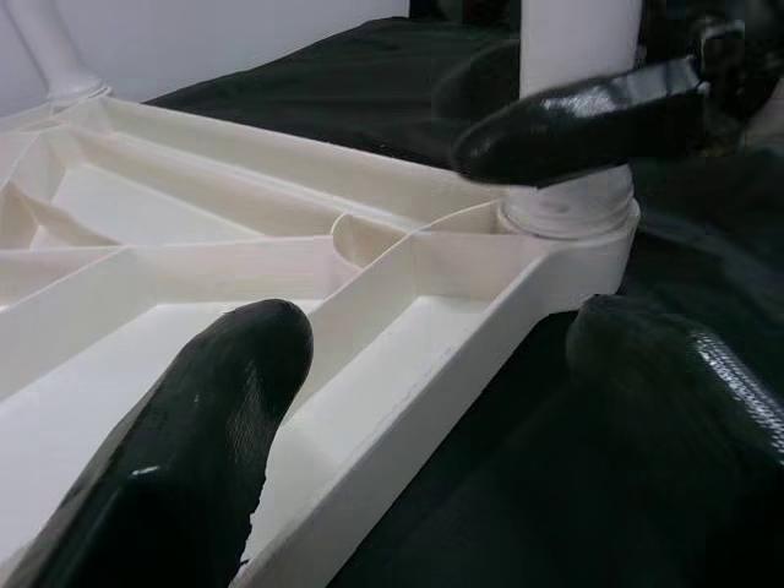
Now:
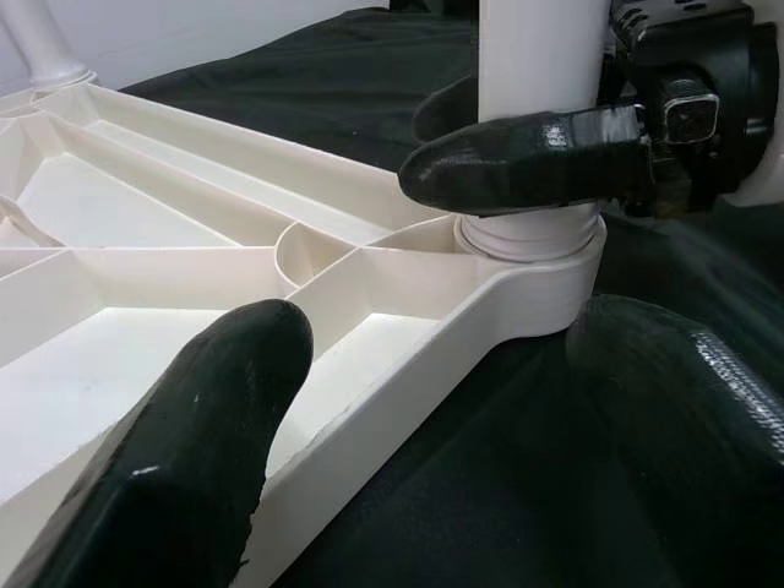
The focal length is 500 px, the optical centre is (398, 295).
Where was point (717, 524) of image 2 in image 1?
on the gripper
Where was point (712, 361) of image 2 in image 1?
on the gripper
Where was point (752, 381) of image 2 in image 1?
on the gripper
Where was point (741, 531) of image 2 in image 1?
on the gripper
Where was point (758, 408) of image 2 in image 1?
on the gripper
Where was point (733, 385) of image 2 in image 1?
on the gripper
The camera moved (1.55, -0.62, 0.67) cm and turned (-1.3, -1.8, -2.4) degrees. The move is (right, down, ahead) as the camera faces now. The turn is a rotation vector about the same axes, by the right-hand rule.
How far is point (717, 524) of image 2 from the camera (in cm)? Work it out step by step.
Match in image 1: it moves with the camera, so can't triangulate
Depth by eye ≈ 5.3 cm
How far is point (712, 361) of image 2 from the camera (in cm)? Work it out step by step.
Match in image 1: it moves with the camera, so can't triangulate
Depth by eye ≈ 5.8 cm
